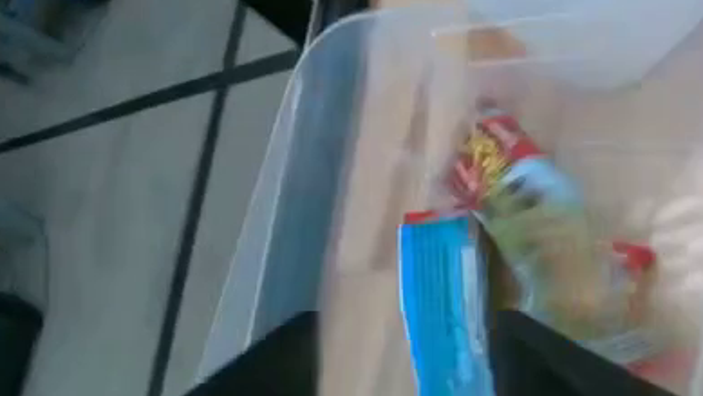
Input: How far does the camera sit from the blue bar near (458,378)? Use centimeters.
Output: about 17.1 cm
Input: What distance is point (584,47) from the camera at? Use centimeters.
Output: about 20.2 cm
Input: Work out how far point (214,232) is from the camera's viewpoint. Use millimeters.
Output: about 1784 mm
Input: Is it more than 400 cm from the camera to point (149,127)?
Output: no
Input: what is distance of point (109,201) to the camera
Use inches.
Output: about 90.0 in
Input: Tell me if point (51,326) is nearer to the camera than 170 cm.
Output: no
